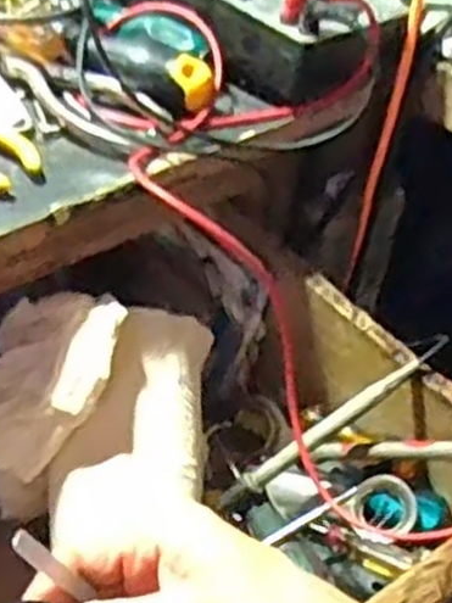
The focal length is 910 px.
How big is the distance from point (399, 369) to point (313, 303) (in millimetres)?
66

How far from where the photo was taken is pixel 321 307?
0.533 meters

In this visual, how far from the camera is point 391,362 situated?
1.667 ft

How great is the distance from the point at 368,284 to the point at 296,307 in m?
0.169

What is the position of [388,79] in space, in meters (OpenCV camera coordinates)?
(0.090, -0.124, 0.553)

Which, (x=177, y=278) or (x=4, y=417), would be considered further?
(x=177, y=278)

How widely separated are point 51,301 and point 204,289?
118 millimetres

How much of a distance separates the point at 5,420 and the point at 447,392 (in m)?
0.229

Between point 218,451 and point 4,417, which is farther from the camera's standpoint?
point 218,451

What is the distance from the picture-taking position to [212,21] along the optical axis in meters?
0.514

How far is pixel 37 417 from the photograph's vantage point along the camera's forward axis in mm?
438

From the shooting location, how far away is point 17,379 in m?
0.451

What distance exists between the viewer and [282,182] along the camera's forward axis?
0.619 metres

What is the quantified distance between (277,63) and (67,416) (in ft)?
0.705

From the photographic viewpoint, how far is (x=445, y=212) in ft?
2.770

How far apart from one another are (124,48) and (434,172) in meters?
0.408

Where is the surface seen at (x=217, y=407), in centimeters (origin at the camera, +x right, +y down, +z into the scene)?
(-0.6, 6.8, 58.5)

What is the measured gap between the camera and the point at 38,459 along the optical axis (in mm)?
441

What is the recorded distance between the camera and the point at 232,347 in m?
0.571

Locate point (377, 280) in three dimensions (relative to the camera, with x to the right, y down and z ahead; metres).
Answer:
(0.110, -0.013, 0.699)
